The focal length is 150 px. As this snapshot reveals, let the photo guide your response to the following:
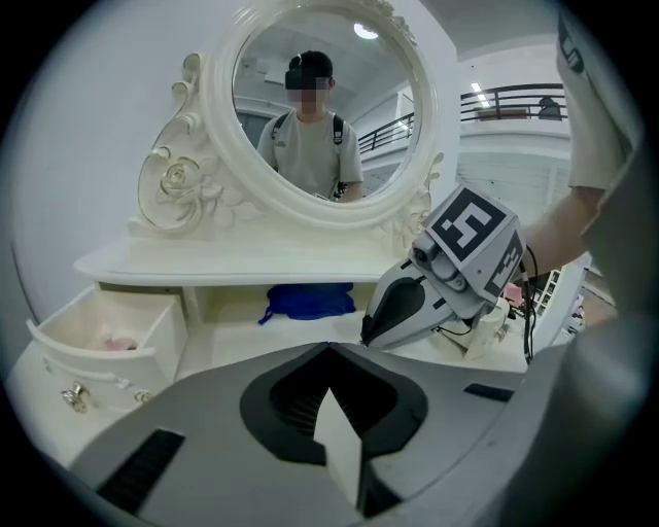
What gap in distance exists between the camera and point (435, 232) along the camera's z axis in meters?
0.132

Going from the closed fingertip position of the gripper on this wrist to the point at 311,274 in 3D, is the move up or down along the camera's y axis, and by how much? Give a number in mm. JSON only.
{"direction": "up", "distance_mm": 38}

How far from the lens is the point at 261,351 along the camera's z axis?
0.542ft

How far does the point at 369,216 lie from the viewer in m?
0.316

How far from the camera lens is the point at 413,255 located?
0.541 ft

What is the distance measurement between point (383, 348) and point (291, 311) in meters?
0.150

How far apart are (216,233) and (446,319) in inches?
12.93

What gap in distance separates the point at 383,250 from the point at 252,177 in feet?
1.035

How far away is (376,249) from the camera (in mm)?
359

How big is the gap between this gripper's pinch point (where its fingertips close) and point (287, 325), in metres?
0.137

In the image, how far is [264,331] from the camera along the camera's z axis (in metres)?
0.196

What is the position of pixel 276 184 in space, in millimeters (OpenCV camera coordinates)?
(-83, -122, 222)

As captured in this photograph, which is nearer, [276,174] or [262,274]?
[262,274]

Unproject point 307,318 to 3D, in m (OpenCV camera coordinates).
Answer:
(-0.036, 0.091, 0.241)

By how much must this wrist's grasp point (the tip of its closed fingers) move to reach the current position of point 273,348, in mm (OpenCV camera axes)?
(-79, 55, 65)

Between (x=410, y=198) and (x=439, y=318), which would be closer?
(x=439, y=318)

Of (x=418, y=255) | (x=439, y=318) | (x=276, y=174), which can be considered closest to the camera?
(x=439, y=318)

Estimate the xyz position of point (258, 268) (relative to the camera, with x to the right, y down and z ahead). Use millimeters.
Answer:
(-85, 7, 177)

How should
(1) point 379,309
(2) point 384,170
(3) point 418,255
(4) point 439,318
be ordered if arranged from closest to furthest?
1. (4) point 439,318
2. (3) point 418,255
3. (1) point 379,309
4. (2) point 384,170

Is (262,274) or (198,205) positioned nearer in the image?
(262,274)

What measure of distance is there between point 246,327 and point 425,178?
1.679 feet

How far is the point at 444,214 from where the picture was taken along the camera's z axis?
126mm

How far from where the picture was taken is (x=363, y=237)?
1.097 ft

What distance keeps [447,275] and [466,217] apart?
5.4cm

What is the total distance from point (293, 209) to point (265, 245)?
0.262 feet

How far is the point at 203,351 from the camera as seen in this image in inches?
5.37

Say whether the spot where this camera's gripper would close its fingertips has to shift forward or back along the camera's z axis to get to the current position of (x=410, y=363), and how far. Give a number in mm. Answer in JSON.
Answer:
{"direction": "back", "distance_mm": 43}
